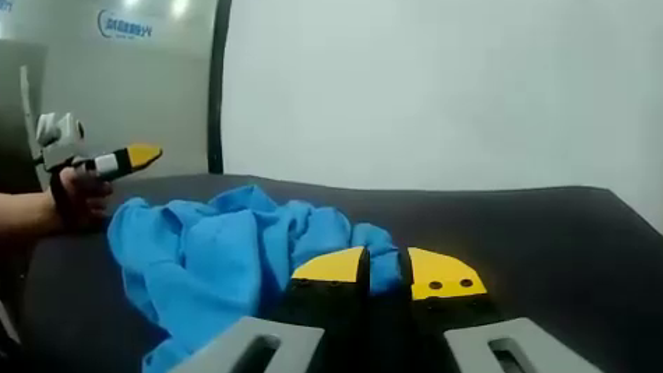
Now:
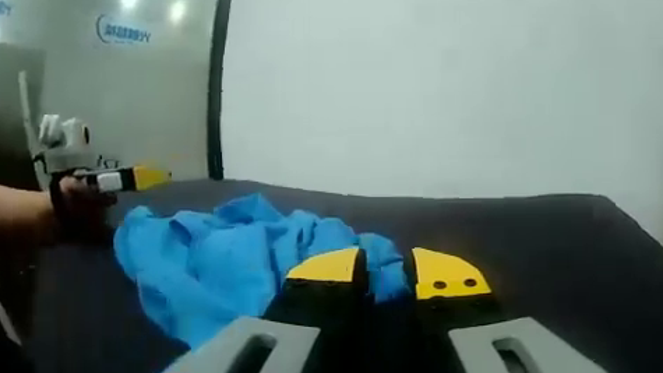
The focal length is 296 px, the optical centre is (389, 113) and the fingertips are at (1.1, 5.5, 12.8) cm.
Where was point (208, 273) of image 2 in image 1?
[194, 260]
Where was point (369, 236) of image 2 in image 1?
[364, 227]
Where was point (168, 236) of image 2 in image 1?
[159, 225]
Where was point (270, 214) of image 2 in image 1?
[265, 204]
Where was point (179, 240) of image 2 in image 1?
[169, 229]
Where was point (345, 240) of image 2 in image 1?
[340, 230]
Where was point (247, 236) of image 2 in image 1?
[235, 223]
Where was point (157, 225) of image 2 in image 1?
[149, 214]
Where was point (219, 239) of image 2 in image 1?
[206, 226]
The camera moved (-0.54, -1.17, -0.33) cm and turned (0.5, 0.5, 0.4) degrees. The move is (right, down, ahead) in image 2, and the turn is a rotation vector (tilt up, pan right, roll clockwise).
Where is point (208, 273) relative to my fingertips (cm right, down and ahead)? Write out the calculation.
Same point in image 1: (194, 260)
Lens distortion: noticeable, but triangulation still works here
Corrected for the turn = (194, 260) rotated by (-0.5, -0.5, -0.4) degrees = (190, 265)
Parallax in x = 190 − 208 = -18 px
Pixels from centre = 190 − 389 = -199 px
Depth = (focal length × move right − pixels from centre × move ahead) ÷ parallax = (296 × (-0.54) − (-199) × (-0.33)) ÷ (-18) = (-159.84 − 65.67) ÷ (-18) = -225.51 ÷ (-18) = 12.5 cm
Right of the camera ≈ -10.2 cm
Down from the camera ≈ 9.0 cm
From the fingertips = (right, down, depth) − fingertips = (-10.2, 9.0, 12.5) − (1.1, 5.5, 12.8) = (-11.3, 3.5, -0.3) cm
Between the fingers? no
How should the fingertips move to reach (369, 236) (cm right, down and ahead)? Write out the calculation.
Same point in image 1: (364, 227)
Lens distortion: small
Corrected for the turn = (364, 227) rotated by (-0.5, -0.5, -0.4) degrees = (362, 230)
Parallax in x = 362 − 369 = -7 px, too small to triangulate
Depth ≈ 27.0 cm
Right of the camera ≈ -2.0 cm
Down from the camera ≈ 12.0 cm
From the fingertips = (right, down, depth) − fingertips = (-2.0, 12.0, 27.0) − (1.1, 5.5, 12.8) = (-3.1, 6.5, 14.2) cm
Between the fingers? no
